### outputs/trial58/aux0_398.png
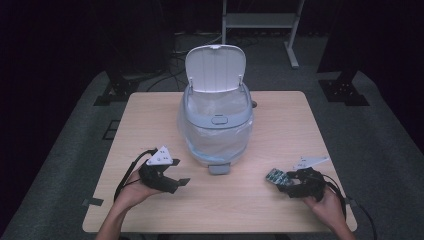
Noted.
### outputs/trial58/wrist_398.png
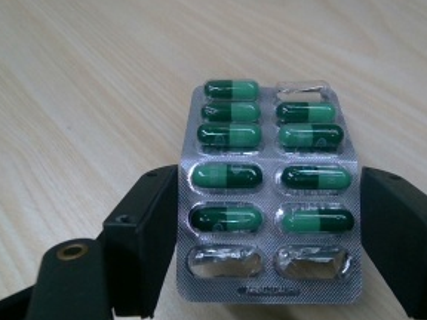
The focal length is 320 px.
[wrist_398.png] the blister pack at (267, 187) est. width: 48 millimeters
